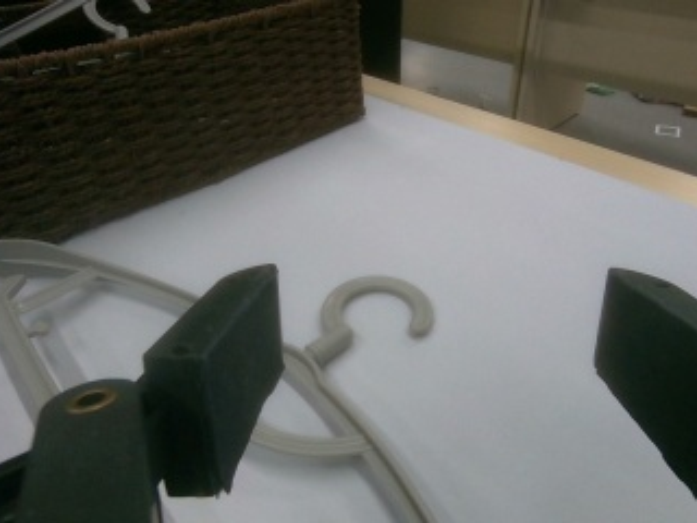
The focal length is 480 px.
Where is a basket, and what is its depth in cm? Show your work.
Pixel: (90, 129)
Edge pixels: (109, 41), (170, 198)
Span in pixels = √((170 - 109)² + (198 - 41)²) = 168 px
Physical span ≈ 11.7 cm
Distance from the camera = focal length × physical span / span in pixels = 480 × 11.7 / 168 = 33.4 cm
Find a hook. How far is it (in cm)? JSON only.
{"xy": [334, 343], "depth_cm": 25.4}
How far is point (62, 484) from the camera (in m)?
0.049
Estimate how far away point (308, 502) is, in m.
0.197
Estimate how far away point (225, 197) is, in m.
0.388
